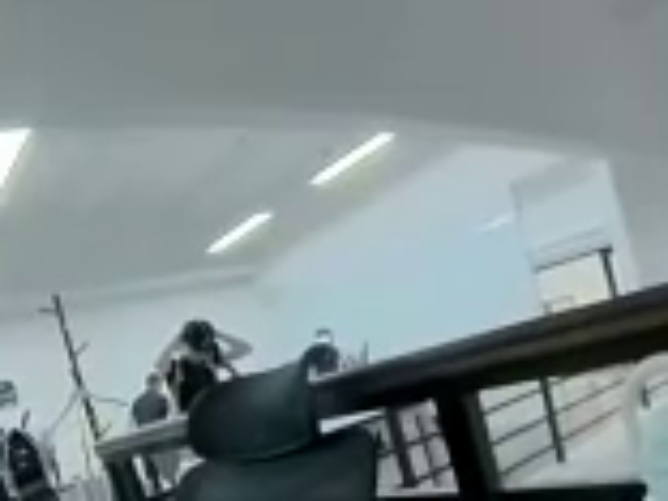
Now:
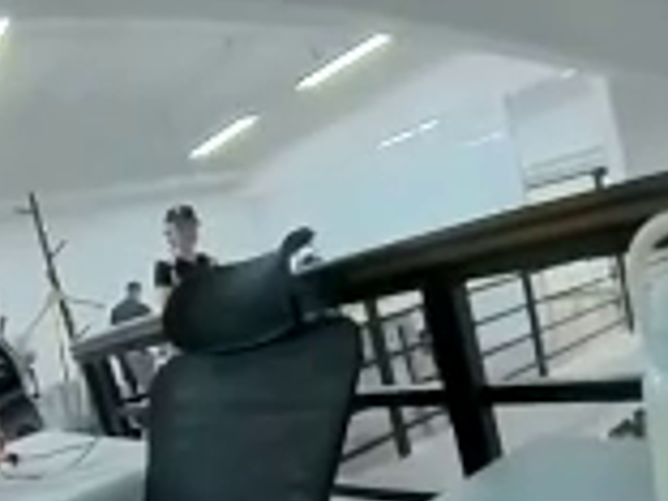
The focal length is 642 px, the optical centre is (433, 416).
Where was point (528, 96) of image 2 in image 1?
[533, 182]
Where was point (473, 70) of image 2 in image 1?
[478, 161]
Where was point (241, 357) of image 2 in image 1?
[263, 466]
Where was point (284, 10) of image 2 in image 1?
[290, 116]
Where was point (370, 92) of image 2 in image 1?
[380, 185]
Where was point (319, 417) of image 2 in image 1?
out of view
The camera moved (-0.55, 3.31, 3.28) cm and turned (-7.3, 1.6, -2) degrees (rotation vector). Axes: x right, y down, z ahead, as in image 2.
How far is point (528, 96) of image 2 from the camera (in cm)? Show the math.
In image 1: (533, 182)
Lens distortion: too large to triangulate
Estimated depth ≈ 486.6 cm
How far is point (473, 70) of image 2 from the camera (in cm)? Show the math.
In image 1: (478, 161)
Lens distortion: too large to triangulate
Estimated depth ≈ 484.8 cm
